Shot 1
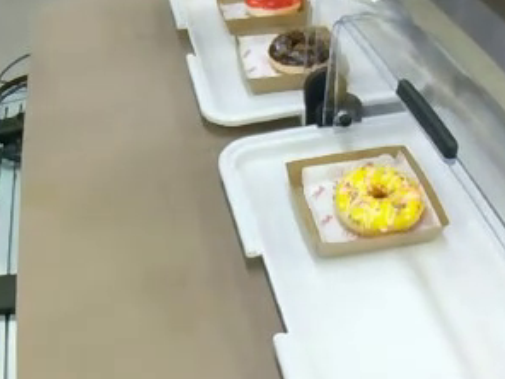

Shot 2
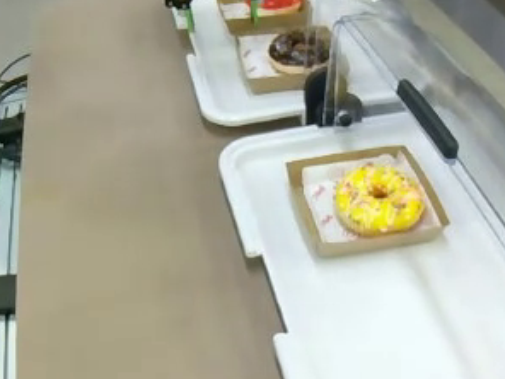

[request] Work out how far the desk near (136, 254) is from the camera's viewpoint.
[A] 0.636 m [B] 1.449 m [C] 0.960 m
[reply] A
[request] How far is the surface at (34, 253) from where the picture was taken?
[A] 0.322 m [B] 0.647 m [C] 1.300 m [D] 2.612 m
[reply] B
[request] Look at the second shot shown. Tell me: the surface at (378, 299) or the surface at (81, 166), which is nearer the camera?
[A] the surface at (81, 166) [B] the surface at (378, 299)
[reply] B
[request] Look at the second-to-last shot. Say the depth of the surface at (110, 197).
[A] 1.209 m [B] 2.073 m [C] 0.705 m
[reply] C
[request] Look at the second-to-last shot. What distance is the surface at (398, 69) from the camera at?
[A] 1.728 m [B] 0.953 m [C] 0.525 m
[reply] C
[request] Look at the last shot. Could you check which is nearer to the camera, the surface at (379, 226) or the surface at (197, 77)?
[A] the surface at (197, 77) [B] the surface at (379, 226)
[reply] B
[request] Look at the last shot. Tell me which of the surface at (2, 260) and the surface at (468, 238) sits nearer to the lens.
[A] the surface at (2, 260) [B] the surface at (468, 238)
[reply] B
